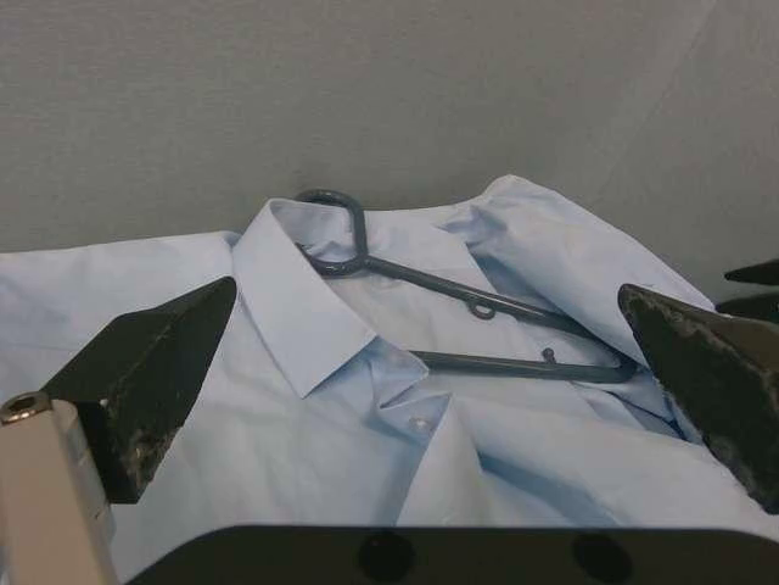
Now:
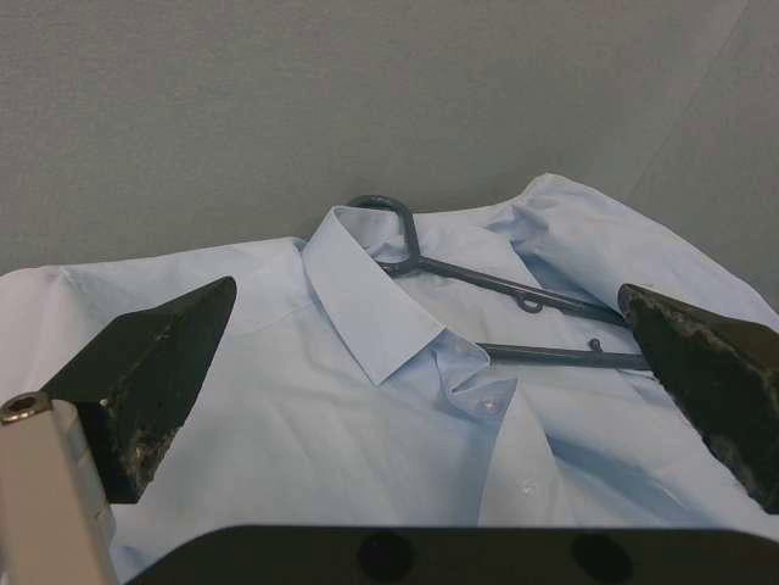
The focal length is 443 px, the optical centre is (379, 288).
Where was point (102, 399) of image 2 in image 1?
on the gripper
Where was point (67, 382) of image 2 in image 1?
on the gripper
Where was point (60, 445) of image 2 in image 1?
on the gripper
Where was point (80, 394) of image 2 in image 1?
on the gripper
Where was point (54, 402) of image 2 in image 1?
on the gripper
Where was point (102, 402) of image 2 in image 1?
on the gripper
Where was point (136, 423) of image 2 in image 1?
on the gripper
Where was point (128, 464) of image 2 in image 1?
on the gripper
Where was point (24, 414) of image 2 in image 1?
on the gripper
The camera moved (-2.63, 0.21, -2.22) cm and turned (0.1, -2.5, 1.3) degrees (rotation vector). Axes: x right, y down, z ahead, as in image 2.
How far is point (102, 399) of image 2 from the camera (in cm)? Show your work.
Same point in image 1: it moves with the camera, so can't triangulate
Depth by eye ≈ 9.6 cm
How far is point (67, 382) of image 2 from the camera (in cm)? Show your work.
Same point in image 1: it moves with the camera, so can't triangulate
Depth by eye ≈ 10.2 cm
